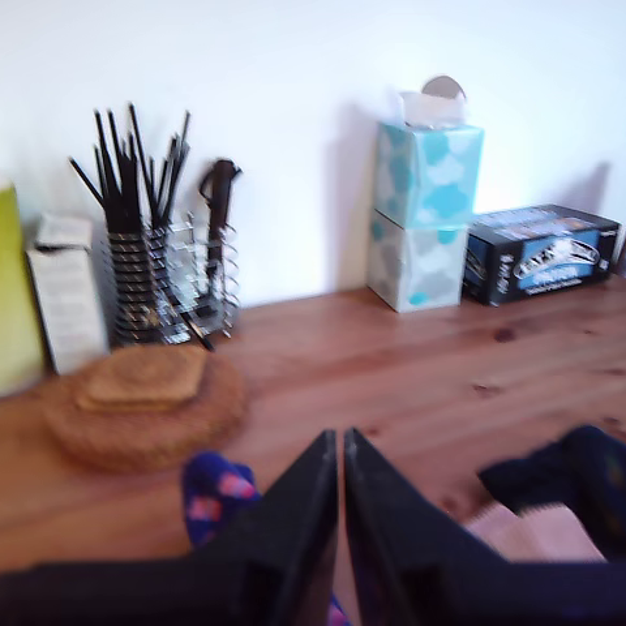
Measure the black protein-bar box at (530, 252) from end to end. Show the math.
Physical span ≈ 23.6 cm
Endpoints: (465, 263), (616, 238)
Apparent span = √((616 − 465)² + (263 − 238)²) = 153 px
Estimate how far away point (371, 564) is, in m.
0.094
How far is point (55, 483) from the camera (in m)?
0.503
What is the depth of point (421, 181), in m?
0.733
